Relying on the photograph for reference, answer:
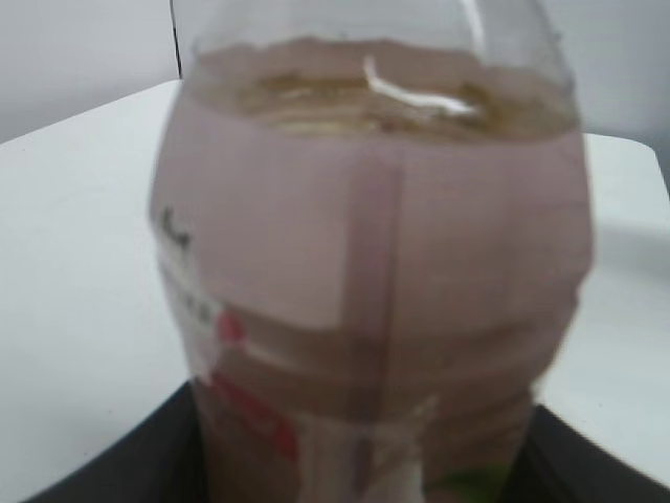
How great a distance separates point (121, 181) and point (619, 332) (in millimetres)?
336

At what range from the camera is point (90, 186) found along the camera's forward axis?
1.234ft

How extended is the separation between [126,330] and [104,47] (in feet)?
1.284

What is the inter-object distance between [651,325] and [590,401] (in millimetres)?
70

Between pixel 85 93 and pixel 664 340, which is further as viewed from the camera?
pixel 85 93

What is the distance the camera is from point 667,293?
28.3cm

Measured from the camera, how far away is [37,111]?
20.15 inches

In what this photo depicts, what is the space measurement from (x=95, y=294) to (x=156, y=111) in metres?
0.287

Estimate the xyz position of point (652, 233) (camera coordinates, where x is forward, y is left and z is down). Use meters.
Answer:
(0.336, -0.205, -0.001)

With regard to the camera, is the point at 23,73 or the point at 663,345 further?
the point at 23,73

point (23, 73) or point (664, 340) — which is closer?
point (664, 340)

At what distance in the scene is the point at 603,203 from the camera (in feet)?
1.208

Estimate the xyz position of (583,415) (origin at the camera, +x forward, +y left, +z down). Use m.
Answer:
(0.214, -0.102, 0.074)

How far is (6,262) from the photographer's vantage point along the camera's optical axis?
0.295 m

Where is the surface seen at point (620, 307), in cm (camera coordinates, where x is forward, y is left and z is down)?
(27.2, -14.9, 3.8)

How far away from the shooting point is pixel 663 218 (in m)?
0.352

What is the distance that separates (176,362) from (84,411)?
4.1 centimetres

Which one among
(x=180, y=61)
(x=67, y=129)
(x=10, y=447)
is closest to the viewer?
(x=10, y=447)

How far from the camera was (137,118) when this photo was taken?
49.1 cm

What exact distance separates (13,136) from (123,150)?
15.3 centimetres

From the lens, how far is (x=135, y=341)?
0.804 feet

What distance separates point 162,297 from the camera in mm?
274

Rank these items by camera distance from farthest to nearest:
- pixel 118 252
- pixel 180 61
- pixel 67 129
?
pixel 180 61, pixel 67 129, pixel 118 252
